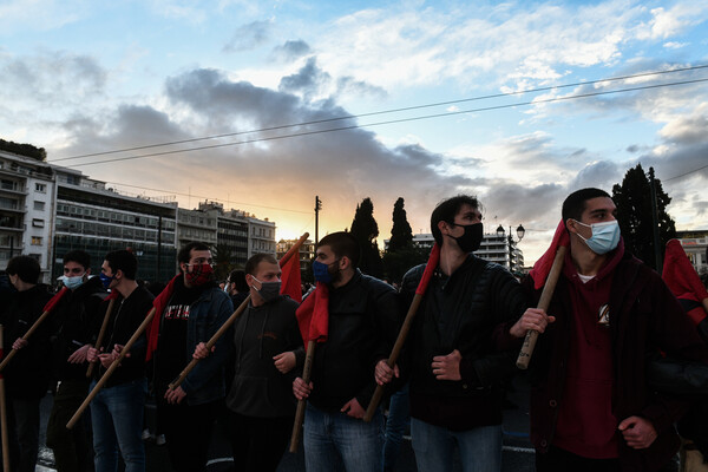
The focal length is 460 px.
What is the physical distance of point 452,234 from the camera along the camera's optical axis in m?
2.85

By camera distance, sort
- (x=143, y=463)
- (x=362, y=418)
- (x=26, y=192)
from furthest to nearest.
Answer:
(x=26, y=192)
(x=143, y=463)
(x=362, y=418)

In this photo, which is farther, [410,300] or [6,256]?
[6,256]

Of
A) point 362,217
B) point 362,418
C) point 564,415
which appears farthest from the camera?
point 362,217

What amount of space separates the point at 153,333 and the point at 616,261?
346cm

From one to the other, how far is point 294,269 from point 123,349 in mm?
1538

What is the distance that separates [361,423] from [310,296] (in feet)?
2.95

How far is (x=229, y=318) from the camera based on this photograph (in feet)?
12.3

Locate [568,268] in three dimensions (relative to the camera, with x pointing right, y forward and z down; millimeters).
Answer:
(1144, 2453, 173)

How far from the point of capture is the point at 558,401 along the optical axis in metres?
2.26

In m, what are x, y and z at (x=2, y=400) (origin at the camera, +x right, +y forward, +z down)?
(-3.06, 4.00, 1.43)

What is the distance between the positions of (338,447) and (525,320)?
149cm

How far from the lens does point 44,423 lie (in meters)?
6.61

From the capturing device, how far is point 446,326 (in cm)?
263

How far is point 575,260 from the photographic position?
2.47 metres

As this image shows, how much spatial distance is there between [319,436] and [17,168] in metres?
81.0

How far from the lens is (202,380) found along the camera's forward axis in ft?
12.0

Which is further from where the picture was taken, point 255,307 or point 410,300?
point 255,307

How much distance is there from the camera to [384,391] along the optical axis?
2670 millimetres

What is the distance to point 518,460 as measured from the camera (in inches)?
191

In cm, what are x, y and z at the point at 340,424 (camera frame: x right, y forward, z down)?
(-8, 287, 118)

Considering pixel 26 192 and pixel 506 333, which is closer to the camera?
pixel 506 333

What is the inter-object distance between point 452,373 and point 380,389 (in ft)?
1.53
